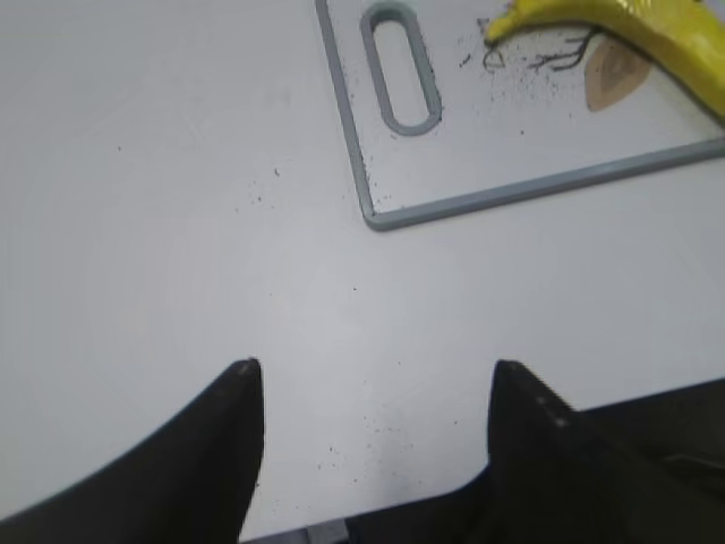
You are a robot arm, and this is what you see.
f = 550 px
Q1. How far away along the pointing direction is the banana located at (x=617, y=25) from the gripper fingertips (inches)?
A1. 11.7 in

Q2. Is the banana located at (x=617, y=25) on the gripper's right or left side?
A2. right

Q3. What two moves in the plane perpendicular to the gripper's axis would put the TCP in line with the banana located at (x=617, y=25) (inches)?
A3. right by 6.4 in and up by 3.3 in

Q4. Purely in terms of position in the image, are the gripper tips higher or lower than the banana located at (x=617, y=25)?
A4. lower

